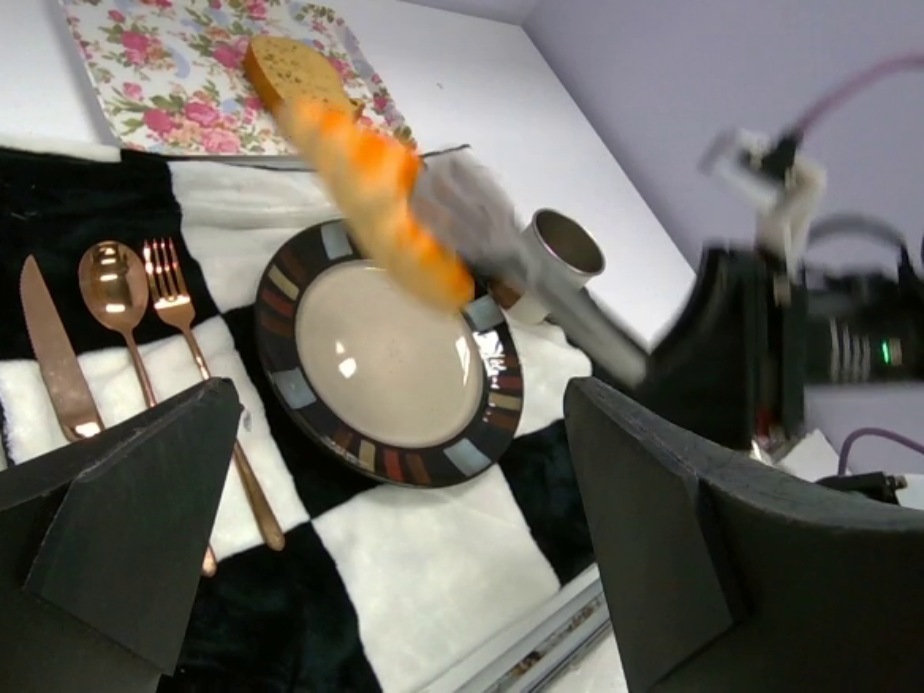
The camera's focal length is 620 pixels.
[request] Is the gap between the fingertips and the copper knife at pixel (57, 361) smaller than 20 centimetres? Answer yes or no.
[reply] no
[request] hmm, the croissant at pixel (378, 203)... left of my hand or right?
[reply] left
[request] Guess how far the croissant at pixel (378, 203) is from the lens. Use centimeters. No need to be exact. Digits only.
[reply] 33
